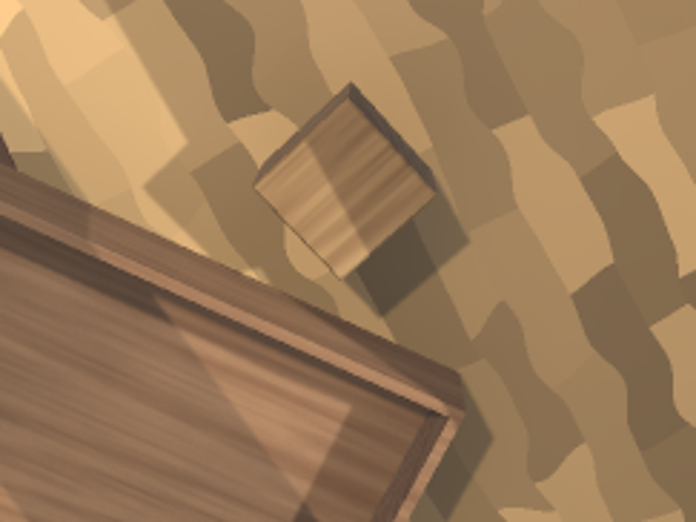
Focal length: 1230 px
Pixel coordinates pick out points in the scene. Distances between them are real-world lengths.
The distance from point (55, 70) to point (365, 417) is 0.147 m.
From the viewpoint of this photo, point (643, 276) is 0.391 m away.
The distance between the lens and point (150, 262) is 0.363 m.
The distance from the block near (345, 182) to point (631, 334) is 0.114 m.
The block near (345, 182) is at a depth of 0.347 m.
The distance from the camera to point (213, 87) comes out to 0.378 m.
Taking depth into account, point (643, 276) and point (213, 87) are 0.147 m apart.
